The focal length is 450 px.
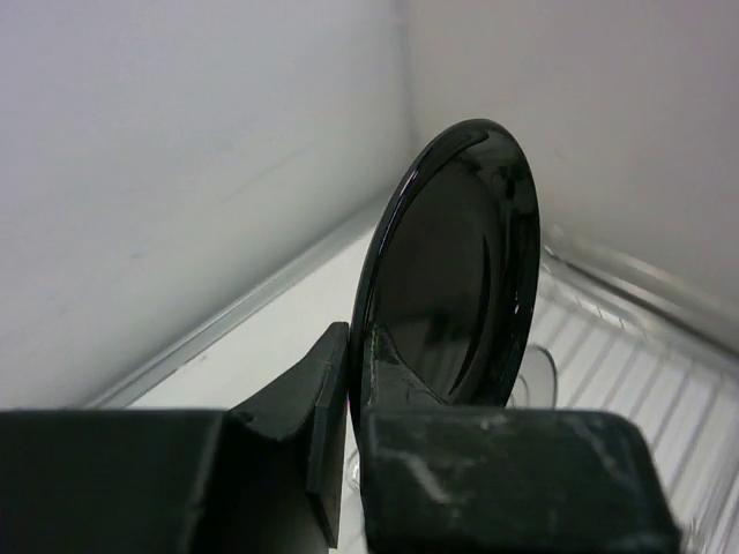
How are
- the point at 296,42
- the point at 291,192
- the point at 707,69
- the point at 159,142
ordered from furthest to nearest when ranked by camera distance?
1. the point at 291,192
2. the point at 296,42
3. the point at 159,142
4. the point at 707,69

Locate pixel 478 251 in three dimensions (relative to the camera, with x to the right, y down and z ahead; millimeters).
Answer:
(47, -14, 200)

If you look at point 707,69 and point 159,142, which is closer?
point 707,69

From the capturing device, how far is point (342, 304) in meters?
0.656

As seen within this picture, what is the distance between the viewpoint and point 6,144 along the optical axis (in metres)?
0.420

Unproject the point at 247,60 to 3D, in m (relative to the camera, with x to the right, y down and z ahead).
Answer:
(-0.152, -0.270, 0.544)

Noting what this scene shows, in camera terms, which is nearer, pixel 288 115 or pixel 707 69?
pixel 707 69

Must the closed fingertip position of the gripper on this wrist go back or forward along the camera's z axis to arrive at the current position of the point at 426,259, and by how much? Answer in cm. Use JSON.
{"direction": "forward", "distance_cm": 2.4}

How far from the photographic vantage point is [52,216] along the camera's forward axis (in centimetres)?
47.6

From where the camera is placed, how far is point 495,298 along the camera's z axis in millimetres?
223

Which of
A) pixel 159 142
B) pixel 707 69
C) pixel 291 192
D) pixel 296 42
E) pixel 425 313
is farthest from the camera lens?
pixel 291 192

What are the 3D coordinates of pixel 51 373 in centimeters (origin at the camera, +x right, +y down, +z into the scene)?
(-40.2, 11.3, 55.8)

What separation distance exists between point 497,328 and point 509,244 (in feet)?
0.140

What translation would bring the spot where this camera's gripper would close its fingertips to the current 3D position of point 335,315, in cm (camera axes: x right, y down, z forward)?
(-4.7, 3.0, 49.4)

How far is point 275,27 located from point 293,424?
0.594 meters

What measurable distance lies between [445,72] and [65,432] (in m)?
0.711

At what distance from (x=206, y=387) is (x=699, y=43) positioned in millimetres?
662

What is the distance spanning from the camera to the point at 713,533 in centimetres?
43.8

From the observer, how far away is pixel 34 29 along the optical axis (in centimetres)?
39.7

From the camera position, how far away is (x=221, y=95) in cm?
54.1

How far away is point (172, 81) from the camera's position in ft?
1.625

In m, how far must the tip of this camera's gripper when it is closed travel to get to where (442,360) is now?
0.067

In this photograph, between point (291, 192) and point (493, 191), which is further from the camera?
point (291, 192)

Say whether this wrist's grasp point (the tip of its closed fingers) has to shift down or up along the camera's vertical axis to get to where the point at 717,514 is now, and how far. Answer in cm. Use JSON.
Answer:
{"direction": "down", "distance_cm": 21.5}

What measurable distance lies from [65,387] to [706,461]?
2.517ft

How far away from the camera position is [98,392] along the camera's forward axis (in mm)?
613

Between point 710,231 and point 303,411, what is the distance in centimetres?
60.7
